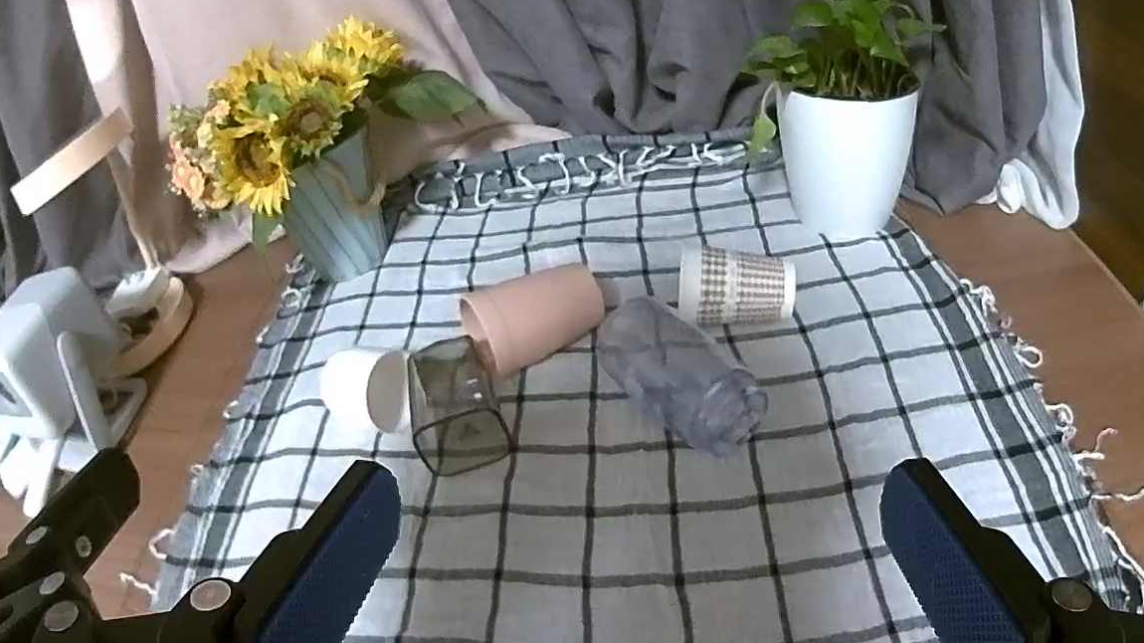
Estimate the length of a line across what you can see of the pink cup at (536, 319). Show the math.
Actual span ≈ 6.6 cm
Endpoints: (517, 278), (553, 352)
Apparent span = √((553 − 517)² + (352 − 278)²) = 82 px
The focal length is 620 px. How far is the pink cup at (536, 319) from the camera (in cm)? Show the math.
Depth = focal length × actual span / apparent span = 620 × 6.6 / 82 = 49.9 cm
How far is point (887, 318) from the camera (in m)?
0.497
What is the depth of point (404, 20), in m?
0.614
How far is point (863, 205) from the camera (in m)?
0.570
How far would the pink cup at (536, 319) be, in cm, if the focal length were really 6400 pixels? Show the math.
Depth = focal length × actual span / apparent span = 6400 × 6.6 / 82 = 515.1 cm
